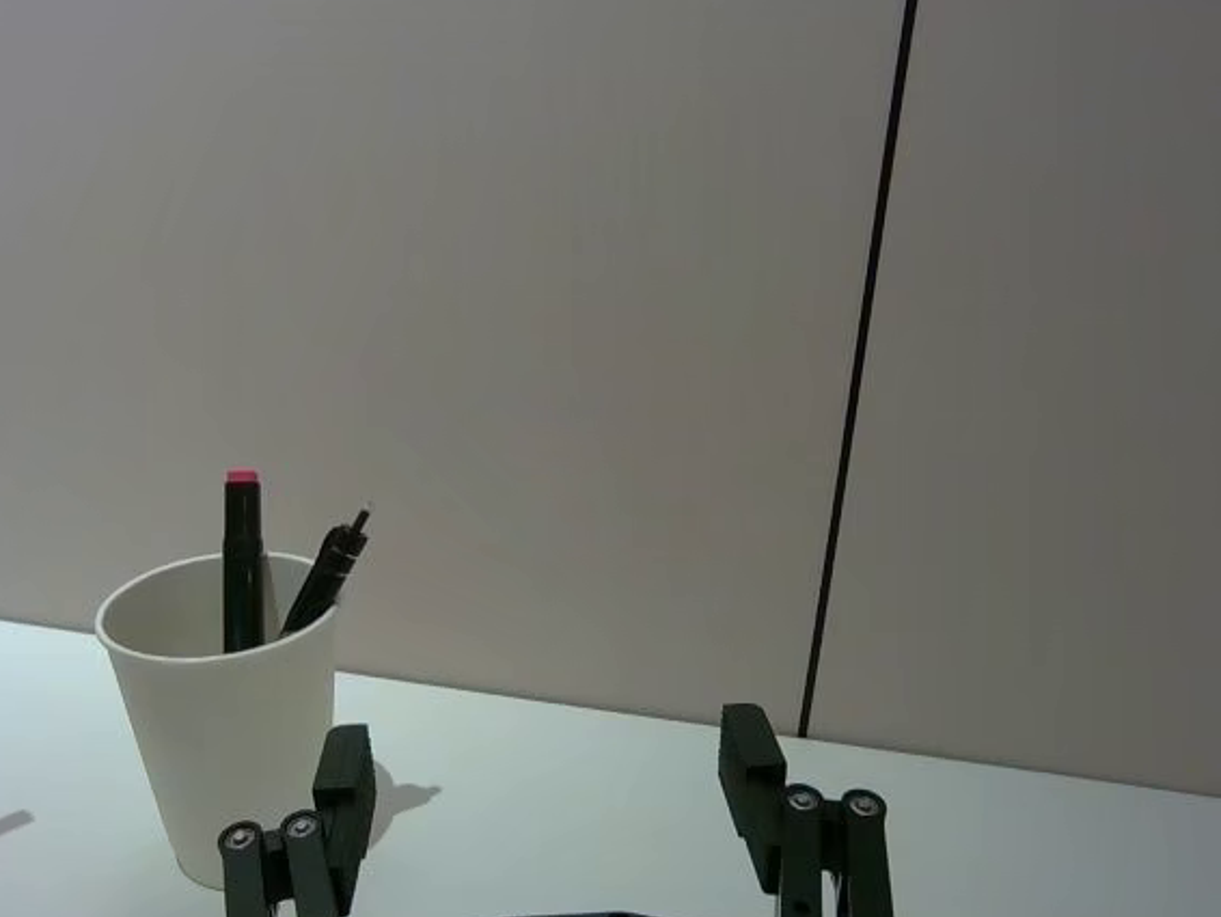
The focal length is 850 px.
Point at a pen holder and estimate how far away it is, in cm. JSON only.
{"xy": [229, 710], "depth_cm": 29.4}
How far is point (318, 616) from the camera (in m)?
0.322
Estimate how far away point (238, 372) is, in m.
0.445
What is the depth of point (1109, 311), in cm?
33.9
